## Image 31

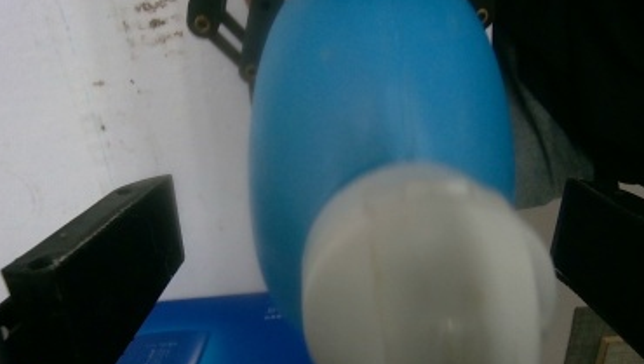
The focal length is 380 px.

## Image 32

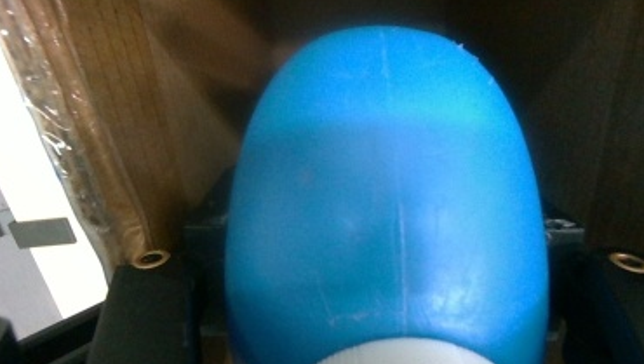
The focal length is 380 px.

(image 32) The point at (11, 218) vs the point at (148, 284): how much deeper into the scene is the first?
Close to 23 centimeters.
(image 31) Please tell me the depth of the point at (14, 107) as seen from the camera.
Approximately 27 centimeters.
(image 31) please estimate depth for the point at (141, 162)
29 centimeters or so.
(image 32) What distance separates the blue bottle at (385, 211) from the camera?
6 centimeters, roughly.
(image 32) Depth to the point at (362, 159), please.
I'd say 6 centimeters.
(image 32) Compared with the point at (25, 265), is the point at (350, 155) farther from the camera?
no
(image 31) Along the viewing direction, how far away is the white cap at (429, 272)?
Looks like 6 centimeters.
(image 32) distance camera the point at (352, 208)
The camera is 6 centimeters from the point at (352, 208).
